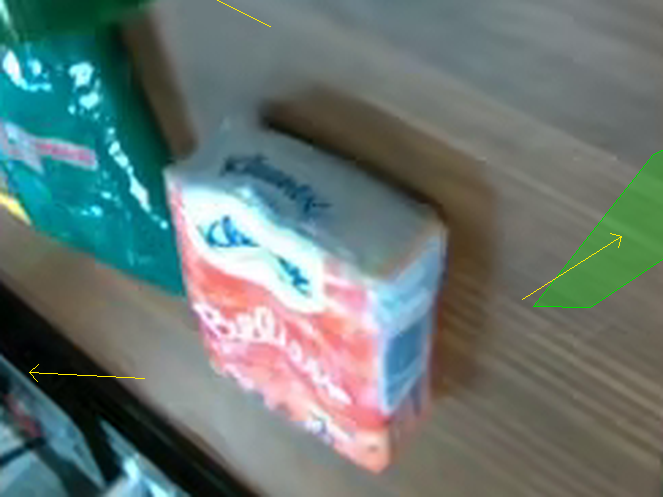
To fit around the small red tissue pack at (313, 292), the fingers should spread 6.4 centimeters.
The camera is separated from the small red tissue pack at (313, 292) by 17.4 centimeters.
